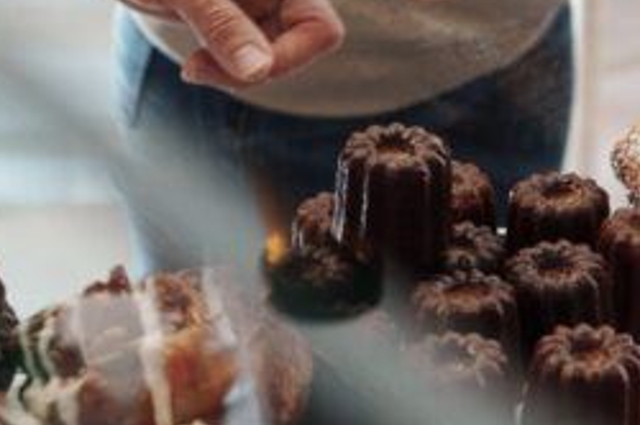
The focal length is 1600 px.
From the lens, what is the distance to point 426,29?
1235 mm

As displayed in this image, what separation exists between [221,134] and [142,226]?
1.78 ft

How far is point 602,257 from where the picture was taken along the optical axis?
2.89 ft

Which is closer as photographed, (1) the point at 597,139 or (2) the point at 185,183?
(2) the point at 185,183

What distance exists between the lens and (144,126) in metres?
0.93

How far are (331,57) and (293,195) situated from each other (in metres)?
0.19

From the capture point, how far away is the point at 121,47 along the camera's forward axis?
0.92 metres

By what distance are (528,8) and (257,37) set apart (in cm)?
50

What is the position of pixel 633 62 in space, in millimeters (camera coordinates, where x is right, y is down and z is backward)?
(361, -172, -1828)

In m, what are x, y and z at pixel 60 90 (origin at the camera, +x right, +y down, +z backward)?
(-0.12, -0.05, -0.73)

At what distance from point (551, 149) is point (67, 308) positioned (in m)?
0.83

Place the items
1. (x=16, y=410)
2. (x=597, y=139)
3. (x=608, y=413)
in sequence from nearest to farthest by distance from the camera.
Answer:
(x=16, y=410) → (x=608, y=413) → (x=597, y=139)

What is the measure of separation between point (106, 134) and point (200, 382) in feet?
0.46

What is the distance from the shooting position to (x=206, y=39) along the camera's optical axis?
0.85 meters

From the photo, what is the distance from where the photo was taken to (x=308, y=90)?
4.04 ft

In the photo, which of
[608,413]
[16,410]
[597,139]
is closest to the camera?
[16,410]

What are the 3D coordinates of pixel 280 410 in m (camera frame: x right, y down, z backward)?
(-0.02, 0.08, -0.66)

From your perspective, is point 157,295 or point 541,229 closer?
point 157,295

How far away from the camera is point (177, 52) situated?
121cm

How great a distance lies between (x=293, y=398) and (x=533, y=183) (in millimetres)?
313

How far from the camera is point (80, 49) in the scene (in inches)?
30.6

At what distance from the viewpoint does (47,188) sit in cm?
67
